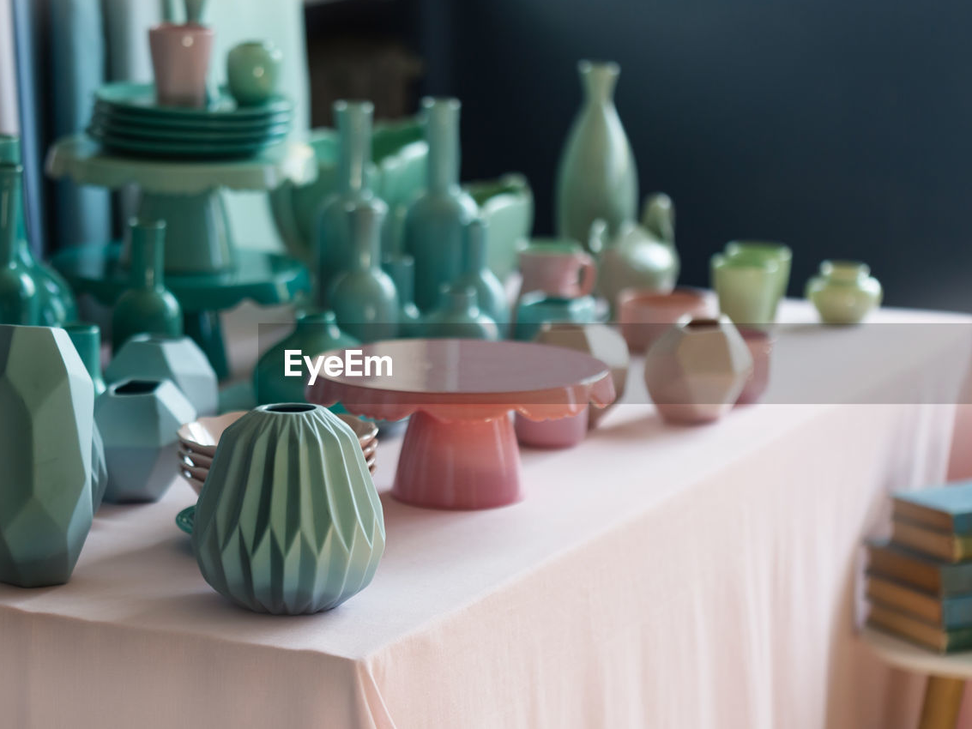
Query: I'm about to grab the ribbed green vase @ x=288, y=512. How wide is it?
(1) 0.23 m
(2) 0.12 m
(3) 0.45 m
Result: (2)
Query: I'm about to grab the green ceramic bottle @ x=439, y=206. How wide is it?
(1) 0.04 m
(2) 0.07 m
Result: (2)
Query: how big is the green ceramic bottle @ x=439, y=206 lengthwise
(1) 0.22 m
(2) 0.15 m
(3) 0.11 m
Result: (1)
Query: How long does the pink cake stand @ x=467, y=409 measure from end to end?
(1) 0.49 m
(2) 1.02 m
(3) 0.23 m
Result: (3)
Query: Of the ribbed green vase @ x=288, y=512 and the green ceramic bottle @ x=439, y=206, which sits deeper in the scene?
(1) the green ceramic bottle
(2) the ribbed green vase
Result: (1)
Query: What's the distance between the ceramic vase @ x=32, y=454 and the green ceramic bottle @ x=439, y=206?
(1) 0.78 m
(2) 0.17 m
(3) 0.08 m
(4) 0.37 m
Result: (1)
